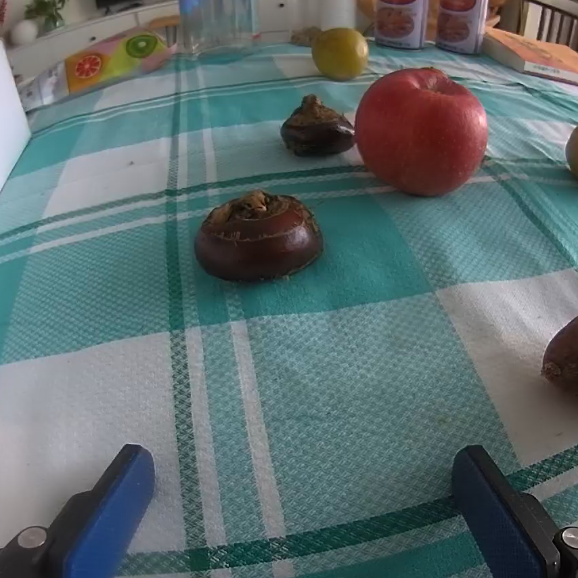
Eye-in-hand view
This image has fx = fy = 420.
(1) how long is the dark fruit near x=257, y=237 actually, not in the image
A) 6.9 centimetres
B) 4.6 centimetres
Solution: B)
(2) How far do you reckon the red apple near x=423, y=126 is from the dark fruit near x=257, y=237?
A) 12.9 centimetres
B) 18.2 centimetres
C) 25.8 centimetres
D) 9.1 centimetres
Solution: D)
(3) I want to know how far the dark fruit near x=257, y=237 is from the camera.
A) 8.7 centimetres
B) 14.3 centimetres
Solution: B)
